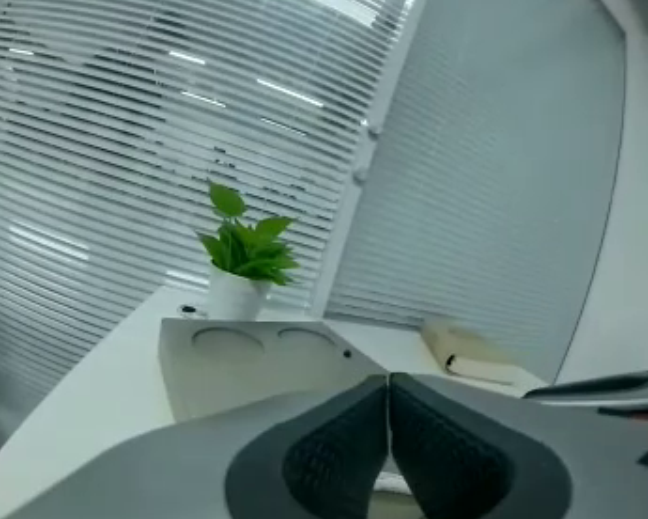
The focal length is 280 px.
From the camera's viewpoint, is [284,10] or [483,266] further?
[483,266]

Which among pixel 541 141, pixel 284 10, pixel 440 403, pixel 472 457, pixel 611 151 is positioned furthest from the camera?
pixel 611 151

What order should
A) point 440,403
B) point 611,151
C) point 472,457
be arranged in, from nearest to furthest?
point 472,457
point 440,403
point 611,151

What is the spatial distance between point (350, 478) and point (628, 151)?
5.347ft

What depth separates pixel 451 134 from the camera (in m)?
0.635

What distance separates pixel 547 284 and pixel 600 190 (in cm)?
50.7

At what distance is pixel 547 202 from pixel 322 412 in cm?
101.3

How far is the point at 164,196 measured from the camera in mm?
546

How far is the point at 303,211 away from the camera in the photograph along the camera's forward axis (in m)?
0.603

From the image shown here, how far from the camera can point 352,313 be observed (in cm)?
67.0

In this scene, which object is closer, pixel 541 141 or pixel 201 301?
pixel 201 301

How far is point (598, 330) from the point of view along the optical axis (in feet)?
2.729

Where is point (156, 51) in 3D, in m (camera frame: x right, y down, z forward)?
(-0.366, -0.413, 0.482)

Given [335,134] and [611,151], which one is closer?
[335,134]

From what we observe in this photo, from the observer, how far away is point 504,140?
2.186 ft

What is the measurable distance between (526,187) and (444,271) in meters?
0.399

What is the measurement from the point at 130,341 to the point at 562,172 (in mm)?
1206

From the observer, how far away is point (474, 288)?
732 millimetres

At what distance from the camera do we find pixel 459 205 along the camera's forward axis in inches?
26.54

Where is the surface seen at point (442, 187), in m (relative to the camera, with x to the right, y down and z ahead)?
(0.294, -0.185, 0.656)

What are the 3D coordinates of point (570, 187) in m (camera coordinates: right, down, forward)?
(0.869, -0.260, 0.753)

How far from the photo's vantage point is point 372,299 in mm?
673

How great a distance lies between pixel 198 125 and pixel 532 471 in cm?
65.3
